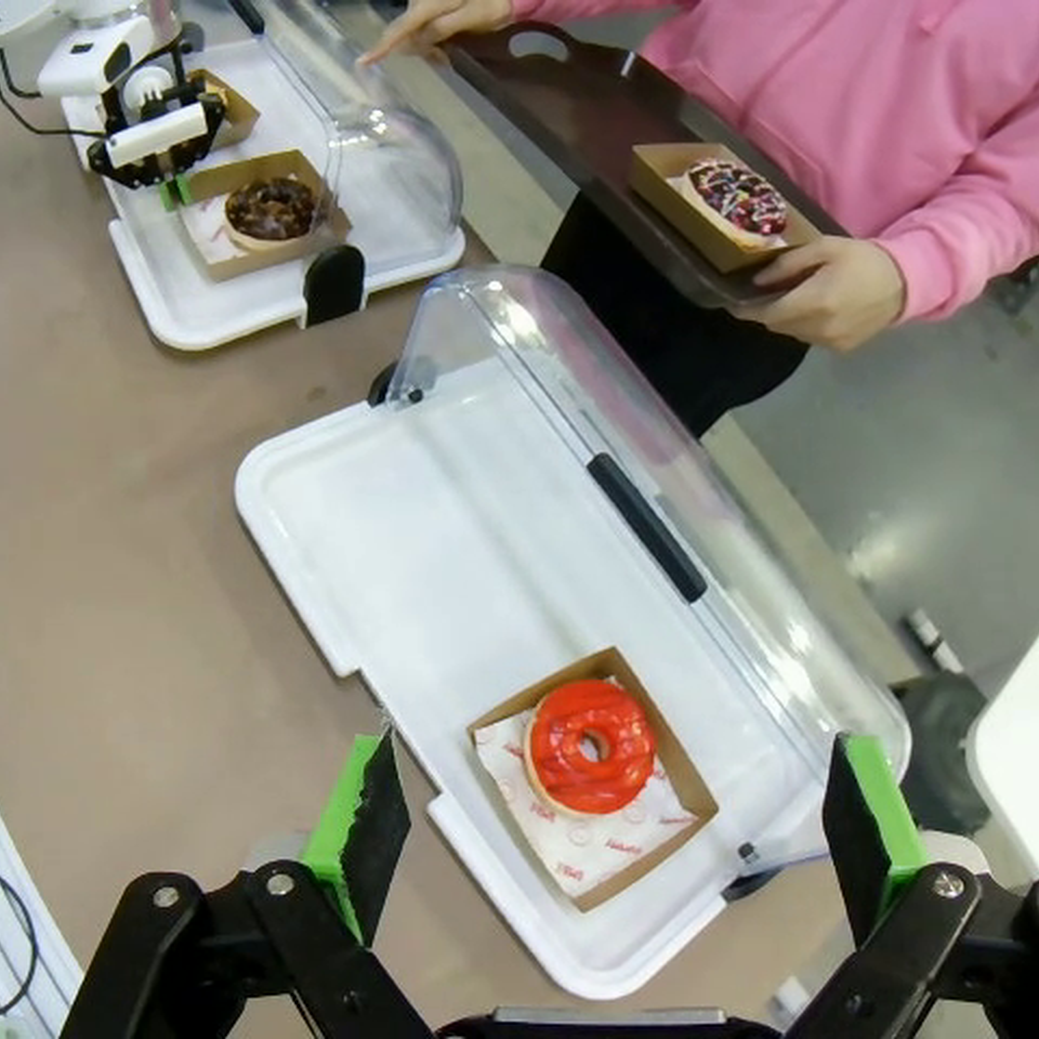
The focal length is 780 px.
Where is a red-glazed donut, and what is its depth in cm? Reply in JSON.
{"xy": [594, 713], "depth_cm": 52.3}
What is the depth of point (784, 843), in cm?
52.4
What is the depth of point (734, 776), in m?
0.580
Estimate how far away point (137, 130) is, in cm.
45.3
